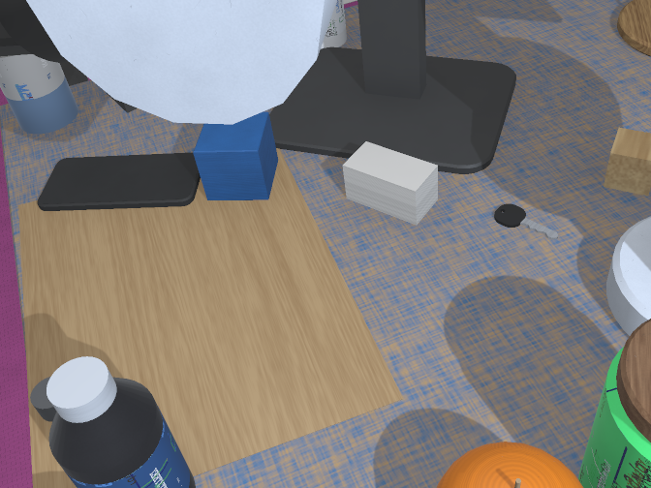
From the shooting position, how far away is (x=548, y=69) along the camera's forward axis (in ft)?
2.378

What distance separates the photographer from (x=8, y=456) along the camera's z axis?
1502 millimetres

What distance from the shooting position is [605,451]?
13.75 inches

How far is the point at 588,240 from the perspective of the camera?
21.87 inches

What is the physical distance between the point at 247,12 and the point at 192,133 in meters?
0.505

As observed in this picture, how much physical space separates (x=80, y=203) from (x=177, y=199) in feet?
0.285

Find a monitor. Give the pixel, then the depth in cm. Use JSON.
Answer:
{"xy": [397, 97], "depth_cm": 70.1}

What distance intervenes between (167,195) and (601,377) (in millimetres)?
382

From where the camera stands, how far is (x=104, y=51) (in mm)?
241

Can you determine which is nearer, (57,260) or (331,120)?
(57,260)

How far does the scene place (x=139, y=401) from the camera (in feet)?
1.249

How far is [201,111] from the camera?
0.824 ft

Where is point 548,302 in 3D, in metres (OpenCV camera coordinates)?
(0.161, 0.042, 0.518)

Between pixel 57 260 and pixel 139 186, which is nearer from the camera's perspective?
pixel 57 260

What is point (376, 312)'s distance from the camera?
529mm

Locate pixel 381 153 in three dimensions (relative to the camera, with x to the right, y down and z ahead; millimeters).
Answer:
(46, -75, 600)

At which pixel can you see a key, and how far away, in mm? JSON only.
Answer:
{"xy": [518, 218], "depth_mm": 577}

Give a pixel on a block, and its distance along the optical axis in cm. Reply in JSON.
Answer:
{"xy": [390, 182], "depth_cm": 57.3}

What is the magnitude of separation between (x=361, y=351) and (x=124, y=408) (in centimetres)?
18.6
